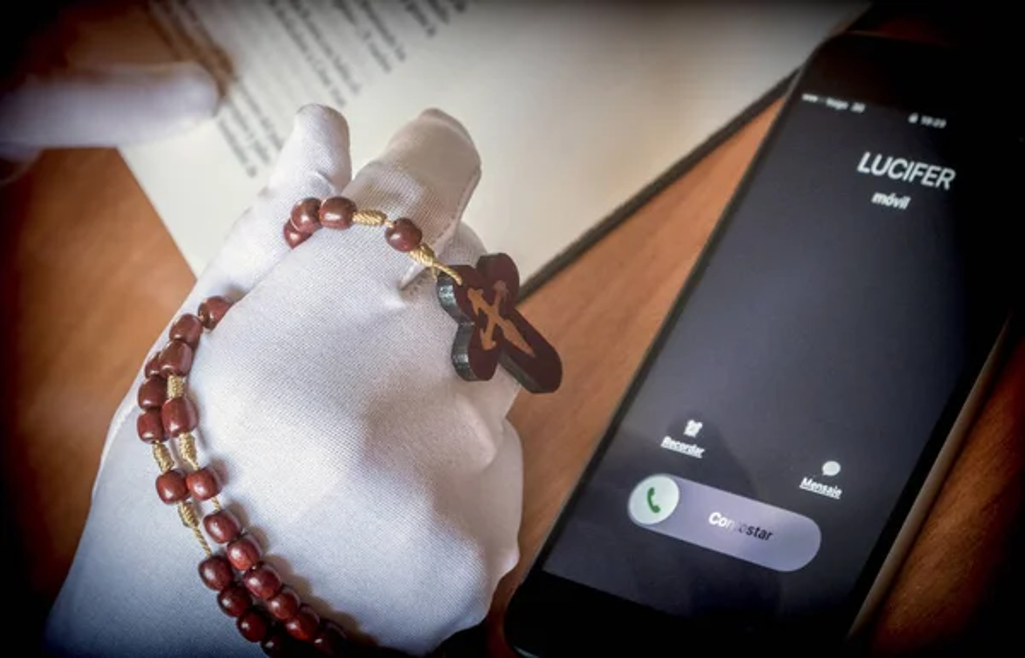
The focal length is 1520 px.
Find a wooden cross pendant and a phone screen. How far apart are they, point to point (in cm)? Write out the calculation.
Wooden cross pendant: pixel (496, 327), depth ≈ 28.8 cm
Phone screen: pixel (798, 375), depth ≈ 30.5 cm
Gap in the image plane ≈ 6.1 cm
Depth gap = 30.5 − 28.8 = 1.7 cm
Distance = √(gap in the image plane² + depth gap²) = √(6.1² + 1.7²) = 6.3 cm
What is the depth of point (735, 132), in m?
0.342
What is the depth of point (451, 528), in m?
0.280
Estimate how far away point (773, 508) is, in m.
0.297
